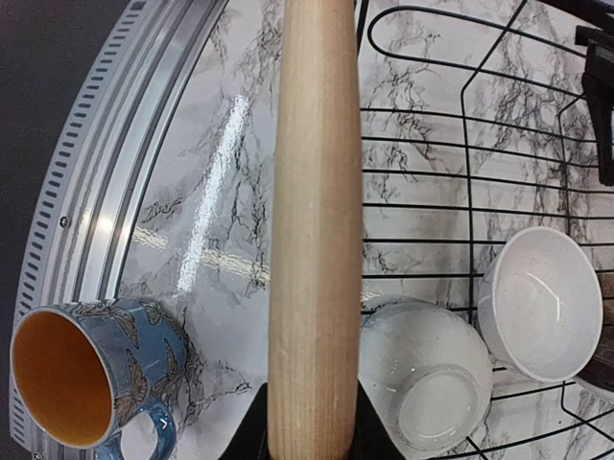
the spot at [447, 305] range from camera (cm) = 25
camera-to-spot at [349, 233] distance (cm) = 6
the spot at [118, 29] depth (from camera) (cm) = 29
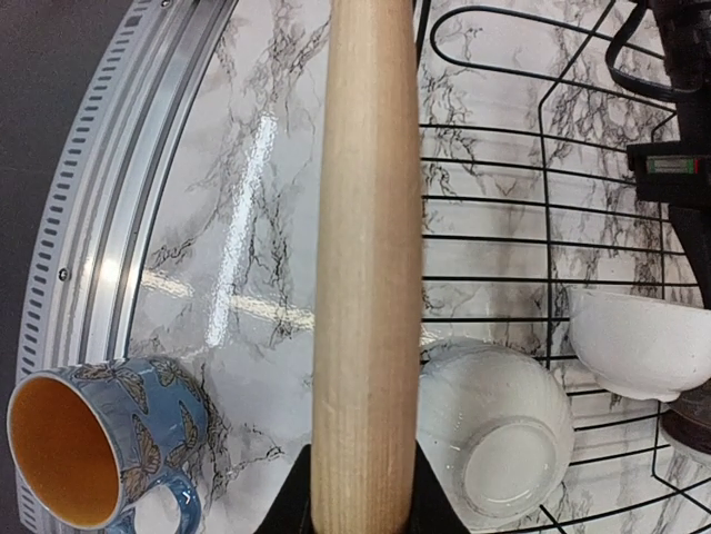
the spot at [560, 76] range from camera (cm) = 28
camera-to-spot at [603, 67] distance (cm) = 28
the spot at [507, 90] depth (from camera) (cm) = 27
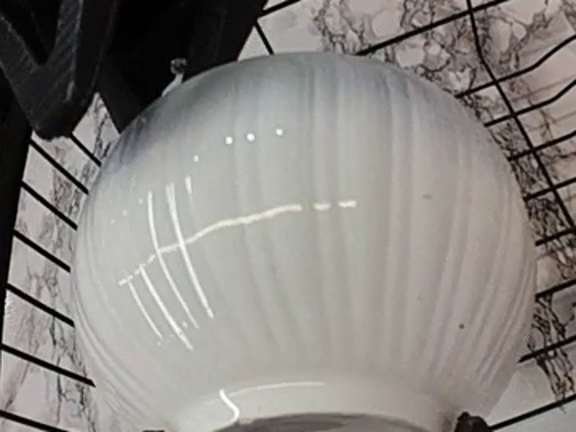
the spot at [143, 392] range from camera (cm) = 10
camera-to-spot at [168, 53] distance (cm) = 15
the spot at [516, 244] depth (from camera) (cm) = 10
